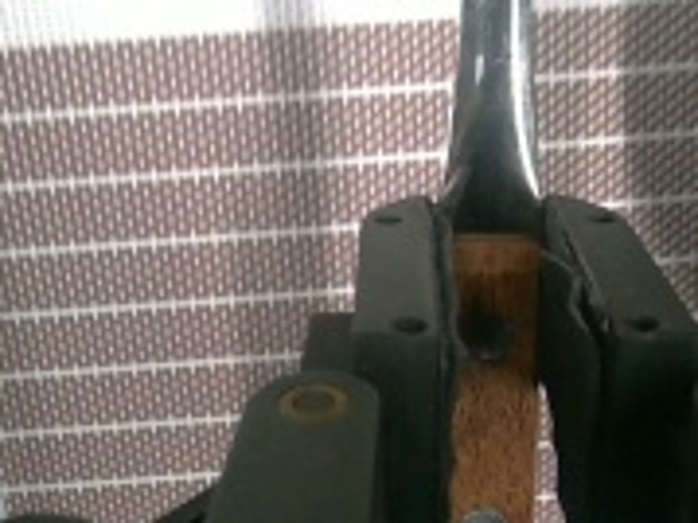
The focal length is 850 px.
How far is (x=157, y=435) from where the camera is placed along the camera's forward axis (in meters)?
0.18

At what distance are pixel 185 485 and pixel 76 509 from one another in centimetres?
2.4

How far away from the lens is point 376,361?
7.6 centimetres

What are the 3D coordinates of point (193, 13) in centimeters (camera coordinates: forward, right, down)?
(15.1, -2.7, -4.4)

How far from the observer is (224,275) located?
16.9 cm

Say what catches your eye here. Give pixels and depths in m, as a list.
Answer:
- wooden handle (481, 431): 0.095 m
- striped placemat (173, 138): 0.159 m

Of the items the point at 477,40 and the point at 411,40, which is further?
the point at 411,40

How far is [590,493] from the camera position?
0.08 meters

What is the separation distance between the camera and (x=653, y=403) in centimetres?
7.6

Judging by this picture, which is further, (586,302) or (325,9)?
(325,9)

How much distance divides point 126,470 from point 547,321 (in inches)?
4.80

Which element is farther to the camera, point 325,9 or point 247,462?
point 325,9

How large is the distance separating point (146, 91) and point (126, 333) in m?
0.05

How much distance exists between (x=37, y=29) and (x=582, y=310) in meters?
0.11

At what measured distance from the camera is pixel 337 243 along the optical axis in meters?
0.17

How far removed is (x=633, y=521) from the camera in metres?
0.08

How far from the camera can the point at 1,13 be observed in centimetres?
15.2

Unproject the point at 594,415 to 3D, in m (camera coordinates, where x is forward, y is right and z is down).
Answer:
(0.077, 0.023, 0.014)
